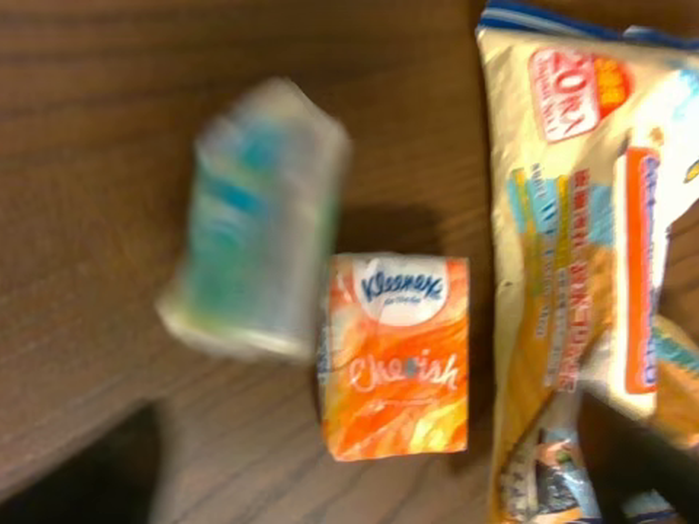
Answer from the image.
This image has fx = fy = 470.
<question>How far would my fingertips travel in a straight line to get to the crinkly orange-and-white plastic packet at (395, 334)? Tell me briefly.</question>
<answer>The separation between the fingertips and the crinkly orange-and-white plastic packet at (395, 334) measures 3.0 inches.</answer>
